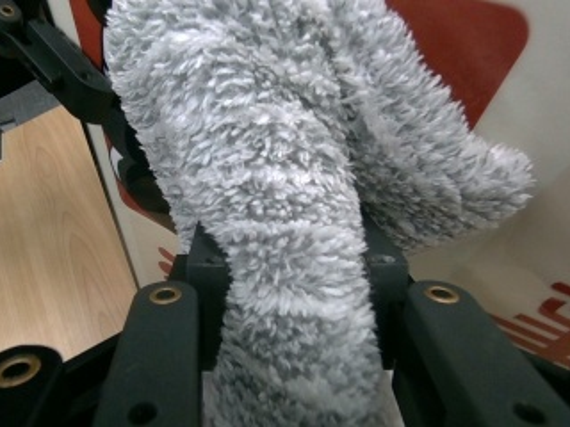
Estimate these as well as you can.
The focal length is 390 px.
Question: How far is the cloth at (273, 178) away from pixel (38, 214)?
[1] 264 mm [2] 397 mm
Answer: 2

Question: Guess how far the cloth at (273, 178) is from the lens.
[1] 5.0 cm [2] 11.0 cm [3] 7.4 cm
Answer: 3

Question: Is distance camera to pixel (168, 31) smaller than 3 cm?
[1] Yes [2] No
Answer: 2

